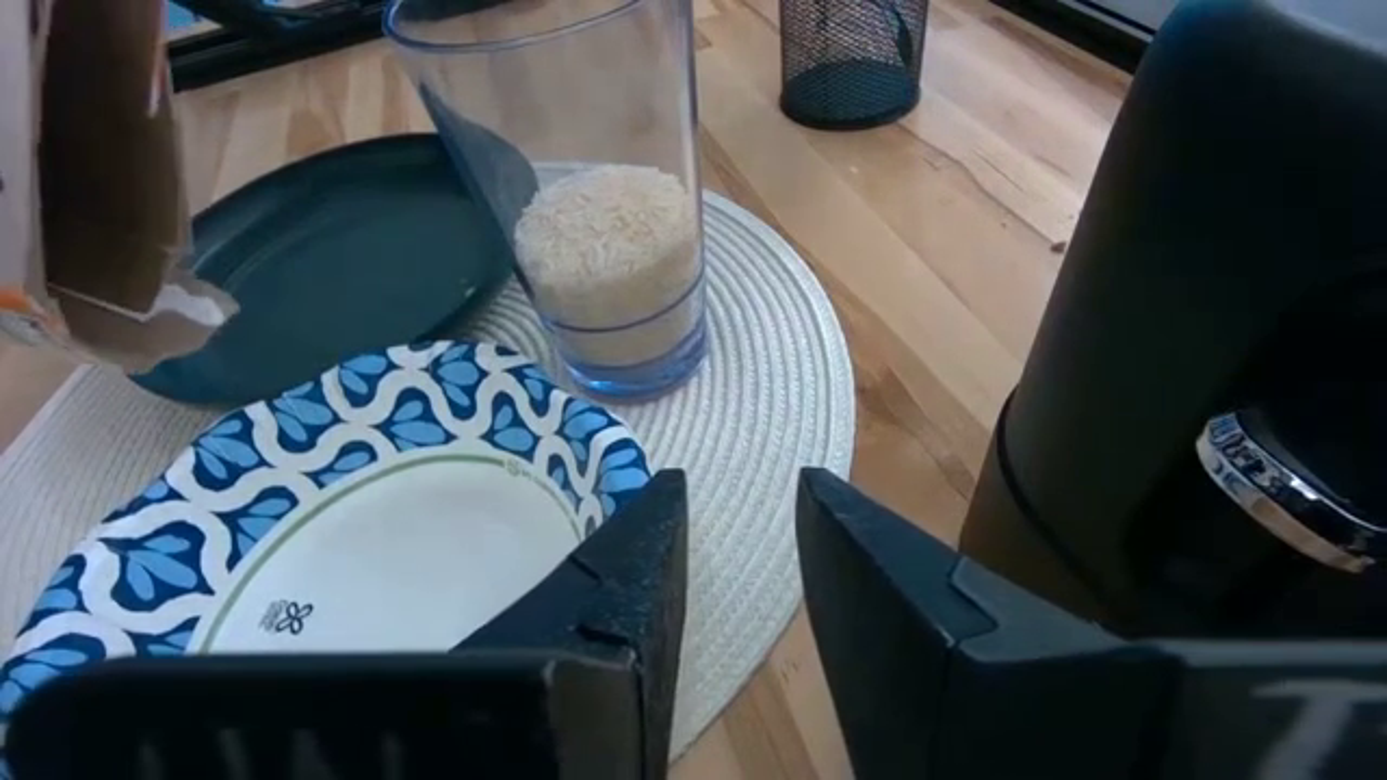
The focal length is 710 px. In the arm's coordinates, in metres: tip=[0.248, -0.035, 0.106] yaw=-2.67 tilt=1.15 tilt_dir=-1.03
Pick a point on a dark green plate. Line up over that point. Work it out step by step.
Dark green plate: at (354, 250)
Going straight down, the gripper lands at: (806, 755)
Error right in the picture ≈ -0.207 m
Error up in the picture ≈ 0.248 m
Picture right, in the arm's axes = (cos(yaw), sin(yaw)) = (cos(-2.67), sin(-2.67)) = (-0.891, -0.454)
Picture up, in the arm's axes = (-sin(yaw), cos(yaw)) = (0.454, -0.891)
Move = error right * picture right + error up * picture up = -0.207 * (-0.891, -0.454) + 0.248 * (0.454, -0.891) = (0.297, -0.127) m
New position = tip + move = (0.248, -0.035) + (0.297, -0.127) = (0.545, -0.162) m
Length of the move = sqrt(0.297^2 + (-0.127)^2) = 0.323 m
Lined up before the move (within 0.02 m)? 0.323 >= 0.02, so no
